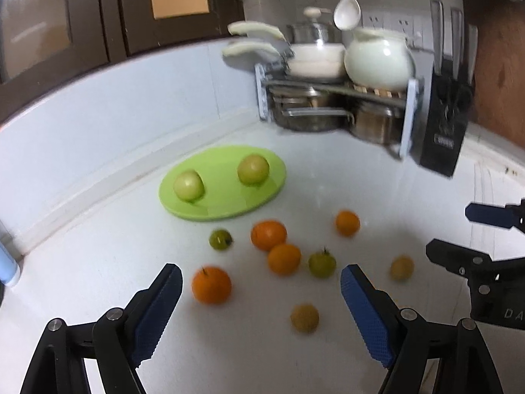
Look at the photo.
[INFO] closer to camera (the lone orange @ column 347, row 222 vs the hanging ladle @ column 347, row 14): The lone orange
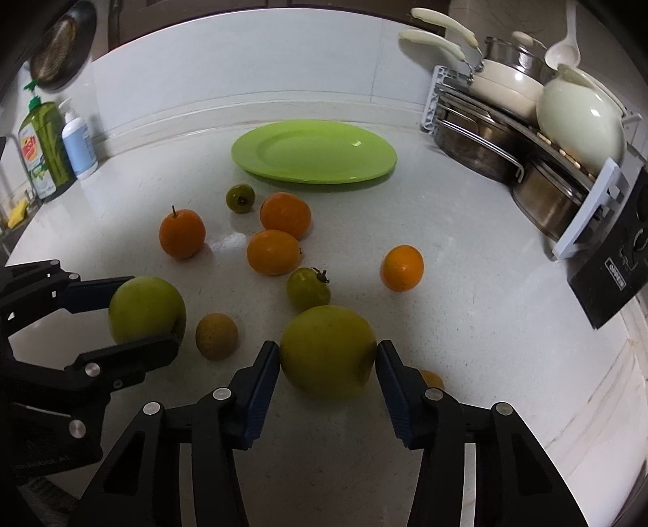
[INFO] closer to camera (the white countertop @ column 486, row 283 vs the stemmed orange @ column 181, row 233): The stemmed orange
